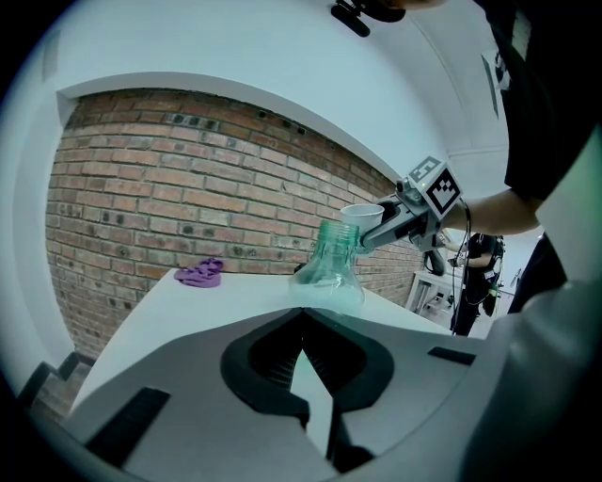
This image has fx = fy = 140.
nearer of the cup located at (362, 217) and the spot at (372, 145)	The cup located at (362, 217)
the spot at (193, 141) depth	38.5 cm
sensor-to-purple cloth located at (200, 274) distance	39.0 cm
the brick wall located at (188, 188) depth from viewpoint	41.1 cm
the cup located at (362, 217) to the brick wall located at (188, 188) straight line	55.4 cm
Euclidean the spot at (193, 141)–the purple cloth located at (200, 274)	47.9 cm
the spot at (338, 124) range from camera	48.4 cm
